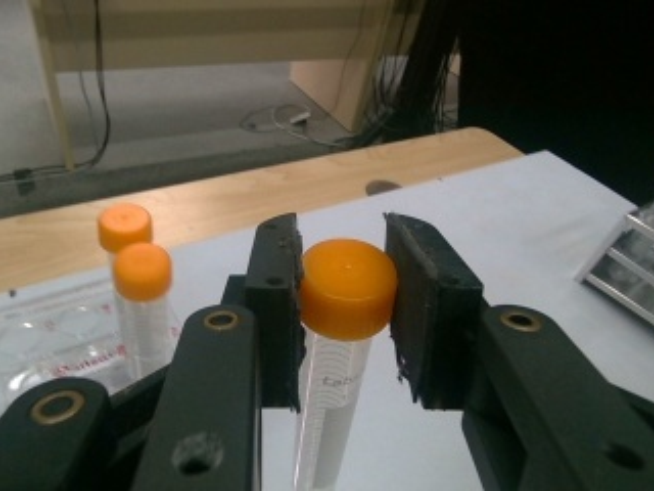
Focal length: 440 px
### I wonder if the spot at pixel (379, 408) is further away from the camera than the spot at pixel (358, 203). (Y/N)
N.

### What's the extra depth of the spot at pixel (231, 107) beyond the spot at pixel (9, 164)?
0.582 m.

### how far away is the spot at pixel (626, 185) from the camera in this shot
1.074 m.

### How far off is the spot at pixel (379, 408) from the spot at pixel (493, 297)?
0.148 m.

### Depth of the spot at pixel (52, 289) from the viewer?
0.279 m.

